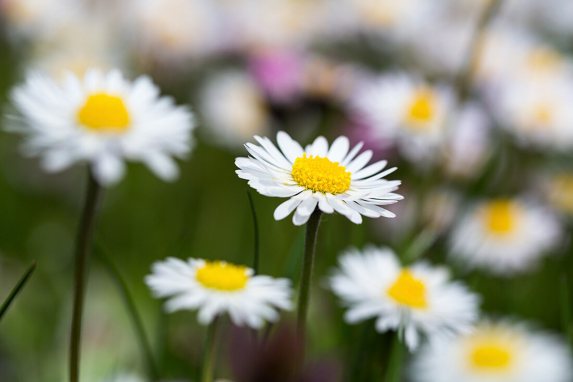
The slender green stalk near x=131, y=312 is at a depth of 144 mm.
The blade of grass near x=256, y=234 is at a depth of 131 mm.
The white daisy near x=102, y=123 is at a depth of 144 mm.
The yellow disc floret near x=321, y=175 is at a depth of 125 mm.
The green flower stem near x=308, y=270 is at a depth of 122 mm.
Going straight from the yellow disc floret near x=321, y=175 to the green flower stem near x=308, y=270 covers 12 mm.
